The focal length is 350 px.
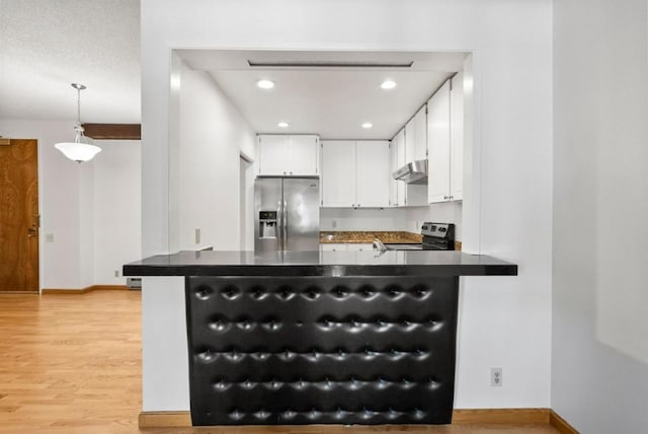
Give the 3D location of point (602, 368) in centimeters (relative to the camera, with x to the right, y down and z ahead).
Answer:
(135, 73, 168)

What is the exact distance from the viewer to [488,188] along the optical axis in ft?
6.73

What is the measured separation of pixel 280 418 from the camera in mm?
1978

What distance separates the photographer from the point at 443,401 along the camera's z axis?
1.97 meters

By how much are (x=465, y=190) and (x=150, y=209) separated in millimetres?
1868

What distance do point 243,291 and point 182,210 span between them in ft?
2.39

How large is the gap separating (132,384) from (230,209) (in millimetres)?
1667

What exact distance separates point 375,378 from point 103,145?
568 centimetres

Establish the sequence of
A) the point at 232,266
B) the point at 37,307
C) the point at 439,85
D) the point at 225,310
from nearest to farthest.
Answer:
the point at 232,266 < the point at 225,310 < the point at 439,85 < the point at 37,307

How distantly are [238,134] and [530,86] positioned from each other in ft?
9.26

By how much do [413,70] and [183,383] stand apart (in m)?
2.45

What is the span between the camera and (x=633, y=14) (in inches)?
58.9

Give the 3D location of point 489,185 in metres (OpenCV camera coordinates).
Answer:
(0.98, -0.19, 2.05)

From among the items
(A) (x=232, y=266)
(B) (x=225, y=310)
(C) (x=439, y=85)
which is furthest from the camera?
(C) (x=439, y=85)

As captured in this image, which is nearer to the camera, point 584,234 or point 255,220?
point 584,234

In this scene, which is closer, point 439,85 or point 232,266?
point 232,266

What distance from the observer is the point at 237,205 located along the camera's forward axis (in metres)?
3.74

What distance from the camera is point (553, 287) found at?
205 centimetres

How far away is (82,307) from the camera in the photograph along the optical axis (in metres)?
4.66

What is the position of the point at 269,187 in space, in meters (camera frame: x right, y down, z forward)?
(-0.77, -0.43, 4.96)

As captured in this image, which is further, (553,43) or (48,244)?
(48,244)

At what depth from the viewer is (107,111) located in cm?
467

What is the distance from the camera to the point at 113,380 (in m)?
2.66
